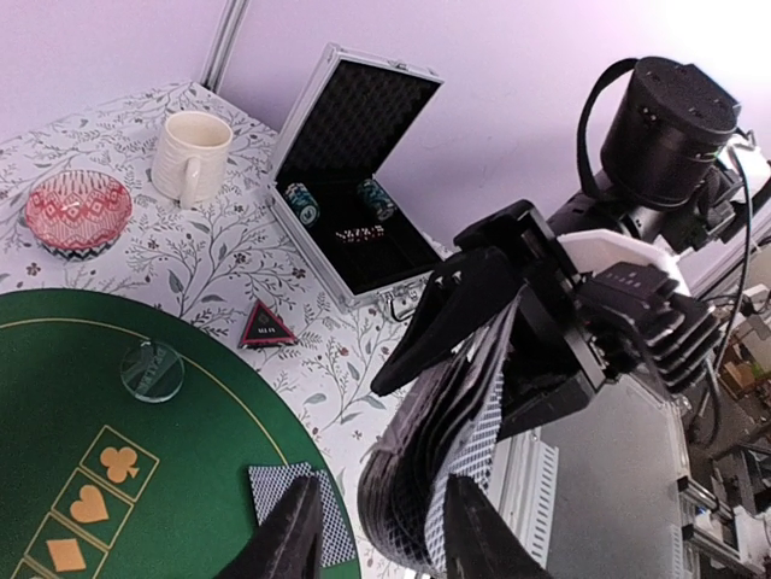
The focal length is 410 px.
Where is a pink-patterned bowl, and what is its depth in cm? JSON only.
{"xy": [78, 210], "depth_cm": 36.5}
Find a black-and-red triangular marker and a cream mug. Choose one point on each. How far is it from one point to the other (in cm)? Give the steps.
Black-and-red triangular marker: pixel (266, 331), depth ≈ 41.5 cm
Cream mug: pixel (177, 174), depth ≈ 44.3 cm
Gap in the image plane ≈ 22.2 cm
Depth gap = 44.3 - 41.5 = 2.8 cm
Straight-line distance = sqrt(gap in the image plane^2 + depth gap^2) = sqrt(22.2^2 + 2.8^2) = 22.4 cm
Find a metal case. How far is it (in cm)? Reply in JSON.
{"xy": [330, 145], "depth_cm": 55.5}
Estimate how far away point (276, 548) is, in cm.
6.1
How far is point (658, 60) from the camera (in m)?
0.149
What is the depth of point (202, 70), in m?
0.703
